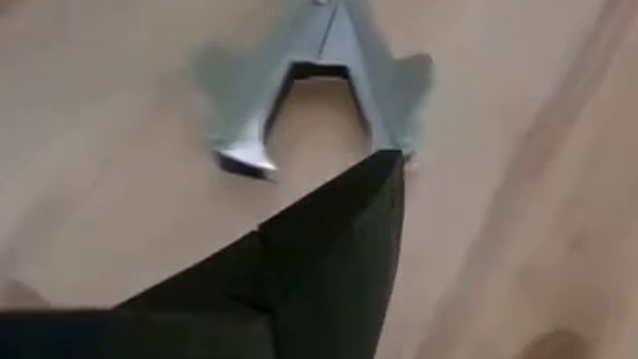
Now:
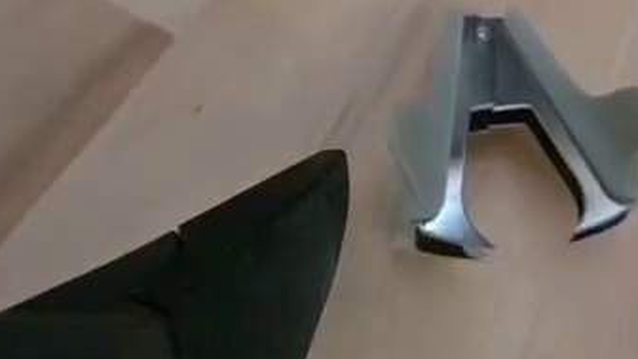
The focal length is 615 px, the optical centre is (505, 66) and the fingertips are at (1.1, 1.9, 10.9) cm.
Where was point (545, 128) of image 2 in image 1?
[355, 83]
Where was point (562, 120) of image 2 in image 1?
[367, 77]
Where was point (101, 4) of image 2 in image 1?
out of view
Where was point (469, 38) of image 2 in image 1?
[307, 3]
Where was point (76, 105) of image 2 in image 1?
out of view
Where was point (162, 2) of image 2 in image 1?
out of view
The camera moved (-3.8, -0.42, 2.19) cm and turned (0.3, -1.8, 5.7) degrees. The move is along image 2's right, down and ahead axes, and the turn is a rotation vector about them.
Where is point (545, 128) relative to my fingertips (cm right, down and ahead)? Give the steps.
Same point in image 1: (355, 83)
Lens distortion: small
Corrected for the turn = (355, 83) rotated by (-0.3, 1.8, -5.7) degrees = (378, 100)
Disparity in x = 378 - 545 = -167 px
Pixels from centre = 378 - 505 = -127 px
Depth = (focal length · move right - pixels from centre · move ahead) / disparity = (615 · (-3.8) - (-127) · 2.19) / (-167) = (-2337 - (-278.13)) / (-167) = -2058.87 / (-167) = 12.3 cm
Right of the camera = (x - centre x) · depth / focal length = (545 - 505) · 12.3 / 615 = 0.8 cm
Down from the camera = (y - centre y) · depth / focal length = (128 - 66) · 12.3 / 615 = 1.2 cm
From the fingertips = (right, down, depth) - fingertips = (0.8, 1.2, 12.3) - (1.1, 1.9, 10.9) = (-0.3, -0.7, 1.4) cm
If I closed now, would that point be between the fingertips? no
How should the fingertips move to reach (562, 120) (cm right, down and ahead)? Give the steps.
Same point in image 1: (367, 77)
Lens distortion: small
Corrected for the turn = (367, 77) rotated by (-0.3, 1.8, -5.7) degrees = (389, 93)
Disparity in x = 389 - 562 = -173 px
Pixels from centre = 389 - 505 = -116 px
Depth = (focal length · move right - pixels from centre · move ahead) / disparity = (615 · (-3.8) - (-116) · 2.19) / (-173) = (-2337 - (-254.04)) / (-173) = -2082.96 / (-173) = 12.0 cm
Right of the camera = (x - centre x) · depth / focal length = (562 - 505) · 12.0 / 615 = 1.1 cm
Down from the camera = (y - centre y) · depth / focal length = (120 - 66) · 12.0 / 615 = 1.1 cm
From the fingertips = (right, down, depth) - fingertips = (1.1, 1.1, 12.0) - (1.1, 1.9, 10.9) = (0.0, -0.8, 1.1) cm
If I closed now, would that point be between the fingertips? maybe
